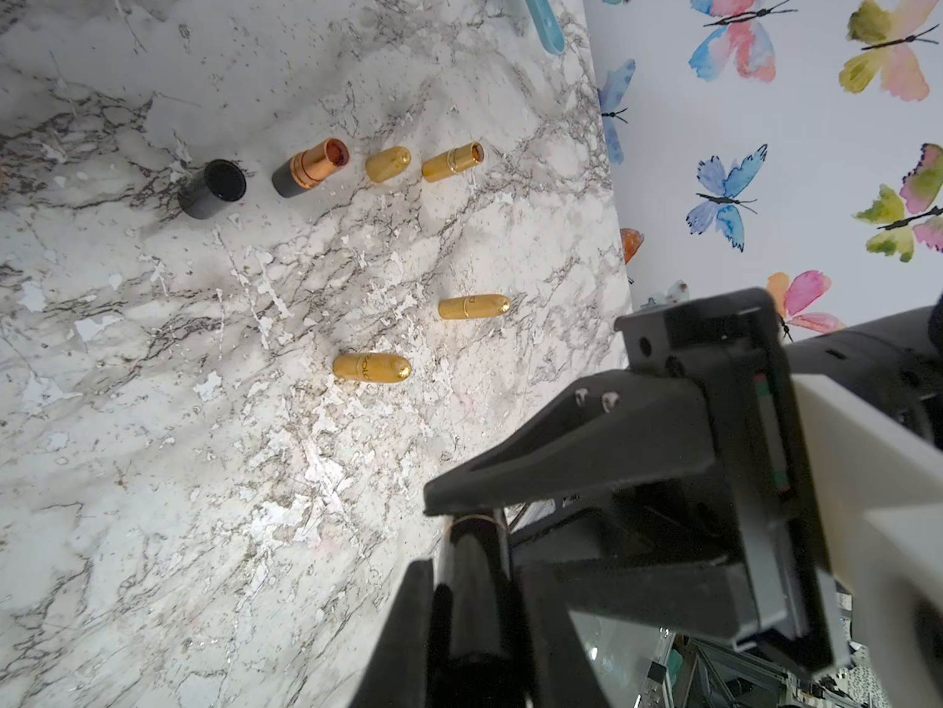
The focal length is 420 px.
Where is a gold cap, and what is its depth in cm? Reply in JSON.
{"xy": [369, 368], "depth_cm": 27.8}
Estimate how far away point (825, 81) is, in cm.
54.1
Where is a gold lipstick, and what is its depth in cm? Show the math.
Pixel: (452, 162)
Edge pixels: (422, 172), (483, 151)
Size in the image = sqrt((483 - 422)^2 + (172 - 151)^2) = 65 px
Physical size ≈ 5.7 cm
Depth = focal length * physical size / size in the image = 420 * 5.7 / 65 = 36.8 cm
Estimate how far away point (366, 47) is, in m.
0.327
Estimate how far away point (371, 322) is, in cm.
33.0
